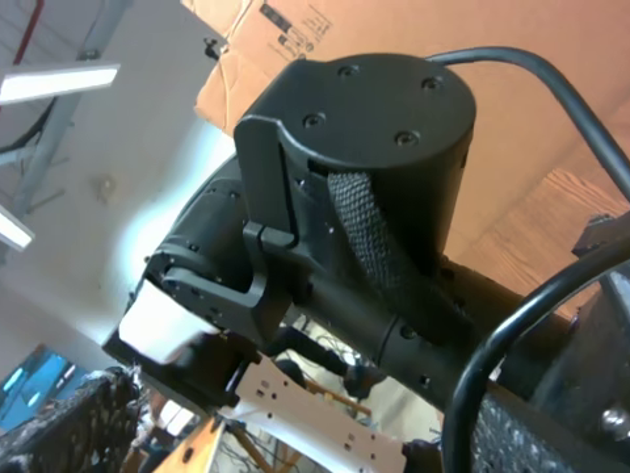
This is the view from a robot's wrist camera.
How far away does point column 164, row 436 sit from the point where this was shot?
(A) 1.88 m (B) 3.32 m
(A)
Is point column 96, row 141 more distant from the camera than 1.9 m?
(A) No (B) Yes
(B)
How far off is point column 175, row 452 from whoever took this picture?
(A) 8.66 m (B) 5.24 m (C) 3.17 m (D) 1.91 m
(D)
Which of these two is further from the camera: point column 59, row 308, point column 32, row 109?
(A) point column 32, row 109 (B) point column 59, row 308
(B)
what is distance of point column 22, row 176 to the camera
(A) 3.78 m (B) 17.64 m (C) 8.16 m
(A)
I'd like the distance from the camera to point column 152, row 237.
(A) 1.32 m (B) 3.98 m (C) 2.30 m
(B)
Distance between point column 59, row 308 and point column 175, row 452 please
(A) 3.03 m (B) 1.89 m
(A)
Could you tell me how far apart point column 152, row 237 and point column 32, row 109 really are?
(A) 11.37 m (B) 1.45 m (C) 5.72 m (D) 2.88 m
(B)
